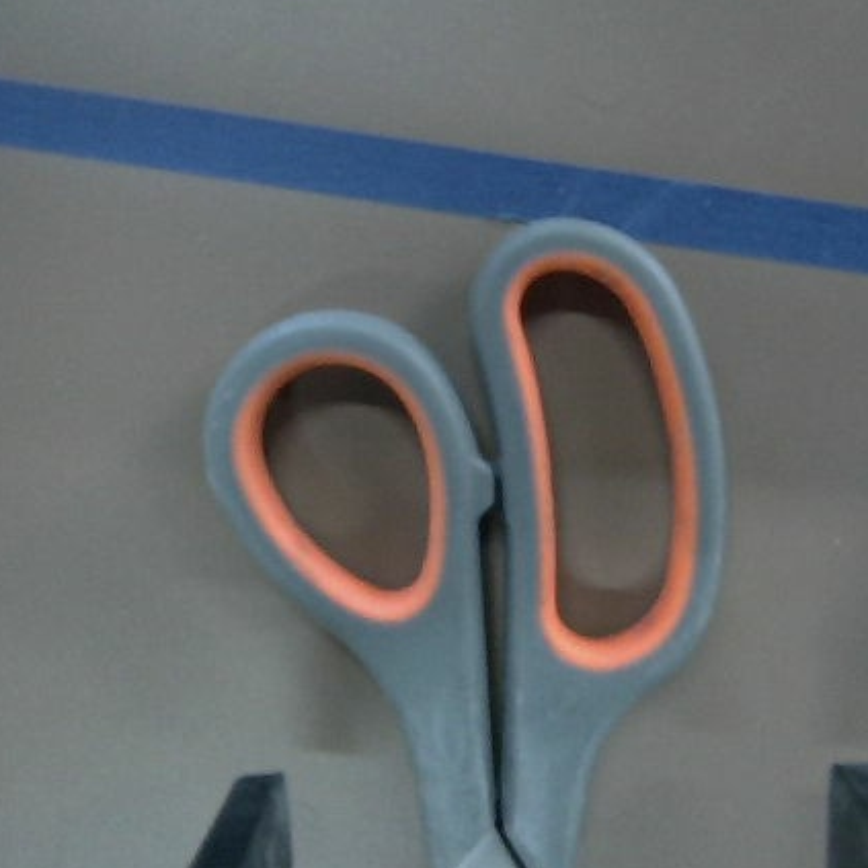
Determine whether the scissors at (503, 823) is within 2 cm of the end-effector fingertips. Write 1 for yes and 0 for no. 1
